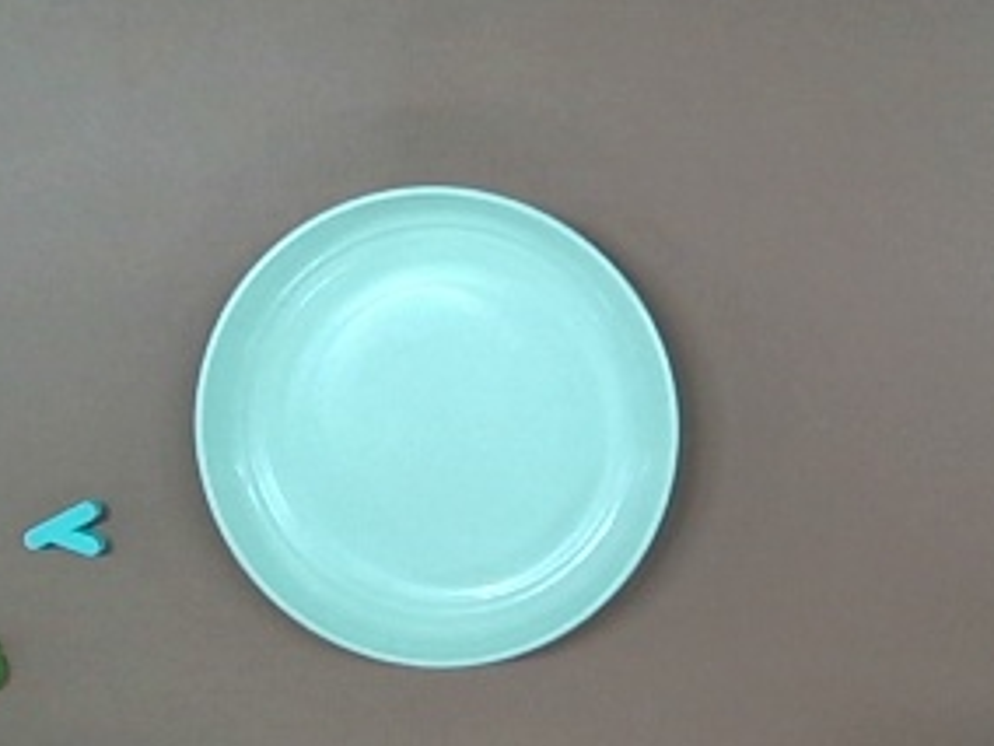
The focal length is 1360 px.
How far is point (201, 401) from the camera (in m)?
0.551
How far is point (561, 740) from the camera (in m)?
0.595
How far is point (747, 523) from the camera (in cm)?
58.2
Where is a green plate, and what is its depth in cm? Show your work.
Pixel: (439, 422)
Endpoints: (194, 427), (680, 427)
Size in pixels = 680 − 194 = 486 px
Actual size ≈ 20.0 cm
Distance = focal length × actual size / size in pixels = 1360 × 20.0 / 486 = 56.0 cm
